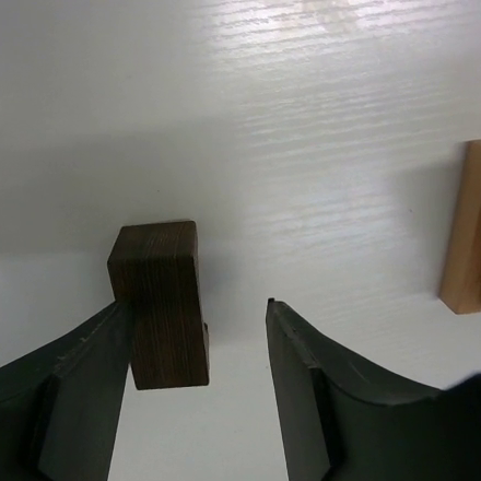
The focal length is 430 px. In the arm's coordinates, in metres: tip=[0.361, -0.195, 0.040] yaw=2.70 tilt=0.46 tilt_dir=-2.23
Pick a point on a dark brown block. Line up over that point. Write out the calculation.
Dark brown block: pixel (152, 264)
Where the gripper would land: (196, 309)
Error right in the picture ≈ -0.014 m
Error up in the picture ≈ 0.019 m
Picture right, in the arm's axes = (cos(yaw), sin(yaw)) = (cos(2.70), sin(2.70)) = (-0.904, 0.427)
Picture up, in the arm's axes = (-sin(yaw), cos(yaw)) = (-0.427, -0.904)
Move = error right × picture right + error up × picture up = -0.014 × (-0.904, 0.427) + 0.019 × (-0.427, -0.904) = (0.005, -0.023) m
Goal = tip + move = (0.361, -0.195) + (0.005, -0.023) = (0.366, -0.218) m
Distance to move = √(0.005² + (-0.023)²) = 0.024 m
Lined up already (within 0.02 m)? 0.024 ≥ 0.02, so no
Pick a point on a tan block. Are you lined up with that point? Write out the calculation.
Tan block: pixel (478, 234)
Where the gripper would land: (196, 309)
Error right in the picture ≈ 0.114 m
Error up in the picture ≈ 0.015 m
Picture right, in the arm's axes = (cos(yaw), sin(yaw)) = (cos(2.70), sin(2.70)) = (-0.904, 0.427)
Picture up, in the arm's axes = (-sin(yaw), cos(yaw)) = (-0.427, -0.904)
Move = error right × picture right + error up × picture up = 0.114 × (-0.904, 0.427) + 0.015 × (-0.427, -0.904) = (-0.109, 0.035) m
Goal = tip + move = (0.361, -0.195) + (-0.109, 0.035) = (0.252, -0.160) m
Distance to move = √((-0.109)² + 0.035²) = 0.114 m
Lined up (within 0.02 m)? 0.114 ≥ 0.02, so no
